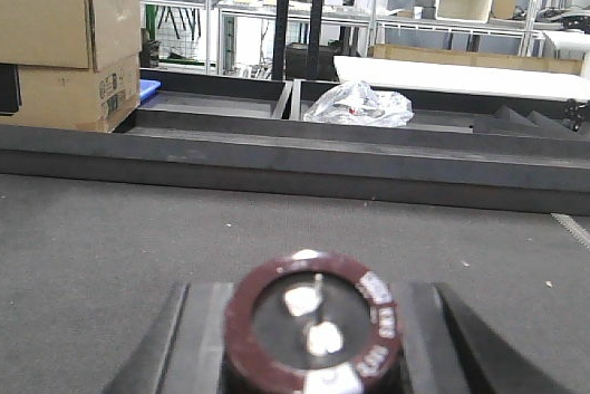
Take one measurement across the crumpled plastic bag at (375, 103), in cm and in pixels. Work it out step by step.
Real size ≈ 26.1 cm
Edge pixels: (317, 100), (410, 106)
Size in pixels = sqrt((410 - 317)^2 + (106 - 100)^2) = 93 px
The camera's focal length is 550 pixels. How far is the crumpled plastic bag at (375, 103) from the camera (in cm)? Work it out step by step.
Depth = focal length * real size / size in pixels = 550 * 26.1 / 93 = 154.4 cm
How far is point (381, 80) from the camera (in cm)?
194.5
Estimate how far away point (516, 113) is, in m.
1.710
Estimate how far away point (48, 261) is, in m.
0.610
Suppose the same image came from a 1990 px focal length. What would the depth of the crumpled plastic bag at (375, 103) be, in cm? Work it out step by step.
Depth = focal length * real size / size in pixels = 1990 * 26.1 / 93 = 558.5 cm
